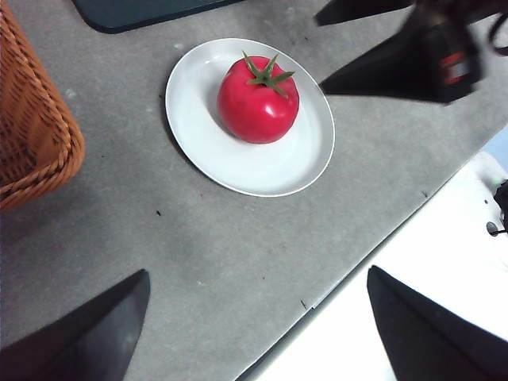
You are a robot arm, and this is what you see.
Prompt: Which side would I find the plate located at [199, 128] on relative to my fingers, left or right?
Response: Left.

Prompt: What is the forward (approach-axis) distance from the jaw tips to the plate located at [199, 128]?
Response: Roughly 26.0 cm ahead of the tips.

